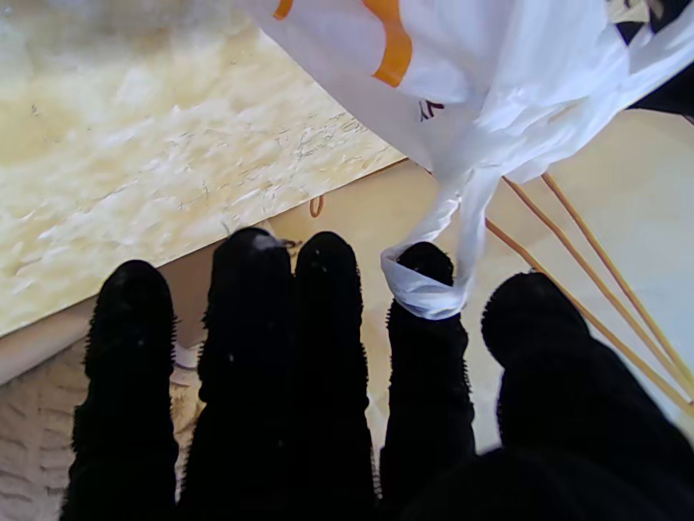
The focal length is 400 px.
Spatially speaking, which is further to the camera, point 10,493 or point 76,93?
point 10,493

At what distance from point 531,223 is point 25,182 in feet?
1.632

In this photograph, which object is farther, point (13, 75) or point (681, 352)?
point (681, 352)

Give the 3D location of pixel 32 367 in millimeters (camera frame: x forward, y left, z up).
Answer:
(323, 263, -90)

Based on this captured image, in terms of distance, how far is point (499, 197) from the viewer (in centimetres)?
51.3

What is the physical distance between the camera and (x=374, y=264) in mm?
419

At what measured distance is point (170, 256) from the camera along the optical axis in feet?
1.215

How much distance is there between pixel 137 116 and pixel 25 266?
0.490ft

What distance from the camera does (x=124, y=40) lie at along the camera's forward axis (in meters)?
0.177

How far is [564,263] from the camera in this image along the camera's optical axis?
47.8cm

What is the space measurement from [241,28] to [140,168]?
0.110 m

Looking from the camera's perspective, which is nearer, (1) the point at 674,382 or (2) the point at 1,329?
(2) the point at 1,329

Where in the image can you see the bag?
(472, 79)

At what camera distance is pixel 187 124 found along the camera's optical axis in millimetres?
242

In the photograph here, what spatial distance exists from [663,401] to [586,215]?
22.5cm

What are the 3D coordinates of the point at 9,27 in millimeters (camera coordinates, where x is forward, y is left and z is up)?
(148, 132, 91)

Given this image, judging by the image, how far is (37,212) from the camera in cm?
23.6

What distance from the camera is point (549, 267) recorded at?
0.473 m
